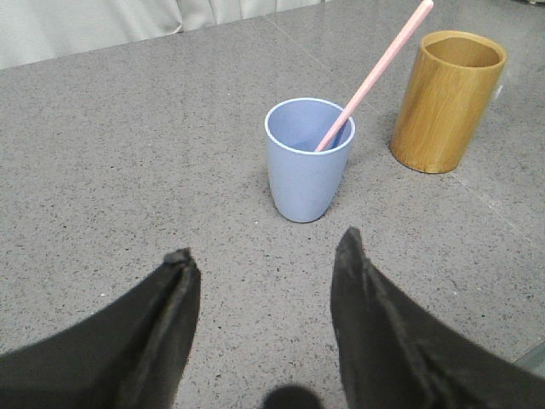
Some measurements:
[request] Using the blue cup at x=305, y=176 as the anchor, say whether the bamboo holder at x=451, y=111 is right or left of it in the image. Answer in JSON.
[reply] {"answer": "right"}
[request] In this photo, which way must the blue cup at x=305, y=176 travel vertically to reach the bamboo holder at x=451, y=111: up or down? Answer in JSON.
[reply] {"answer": "up"}
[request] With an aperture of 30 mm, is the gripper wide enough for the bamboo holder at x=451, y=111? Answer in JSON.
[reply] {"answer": false}
